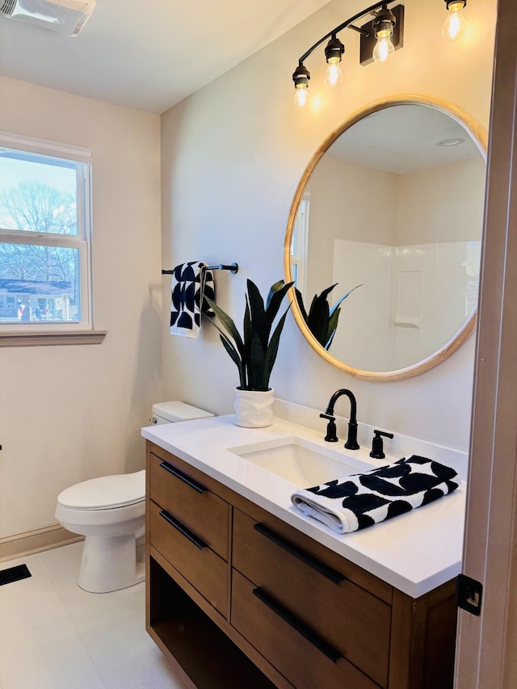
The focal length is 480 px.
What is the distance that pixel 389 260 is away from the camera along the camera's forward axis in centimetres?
165

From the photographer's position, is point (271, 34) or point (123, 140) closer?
point (271, 34)

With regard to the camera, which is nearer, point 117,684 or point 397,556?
point 397,556

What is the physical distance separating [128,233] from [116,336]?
624 mm

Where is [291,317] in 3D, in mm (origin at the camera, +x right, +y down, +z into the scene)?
(139, -113, 2031)

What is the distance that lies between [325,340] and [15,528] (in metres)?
2.02

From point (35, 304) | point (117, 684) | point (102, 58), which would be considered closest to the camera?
point (117, 684)

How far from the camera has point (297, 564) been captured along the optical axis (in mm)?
1157

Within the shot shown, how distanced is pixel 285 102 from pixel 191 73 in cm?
66

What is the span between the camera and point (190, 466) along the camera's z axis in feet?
5.25

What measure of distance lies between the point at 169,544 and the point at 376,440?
842 mm

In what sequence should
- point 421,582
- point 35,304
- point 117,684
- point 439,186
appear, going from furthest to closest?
point 35,304 > point 117,684 > point 439,186 > point 421,582

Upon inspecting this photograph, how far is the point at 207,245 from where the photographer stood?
2576 millimetres

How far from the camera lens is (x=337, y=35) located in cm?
177

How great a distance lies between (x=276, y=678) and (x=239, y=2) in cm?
222

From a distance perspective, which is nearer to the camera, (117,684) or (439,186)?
(439,186)

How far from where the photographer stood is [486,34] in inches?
51.9

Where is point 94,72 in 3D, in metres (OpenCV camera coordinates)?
(-0.82, -1.35, 2.38)

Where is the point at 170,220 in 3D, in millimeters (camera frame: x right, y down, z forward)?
(-529, -750, 2887)

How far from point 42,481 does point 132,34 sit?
2284 mm

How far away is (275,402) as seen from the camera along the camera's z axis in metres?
2.12

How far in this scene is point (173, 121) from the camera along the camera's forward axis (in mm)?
2812

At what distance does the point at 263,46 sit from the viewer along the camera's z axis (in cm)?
211
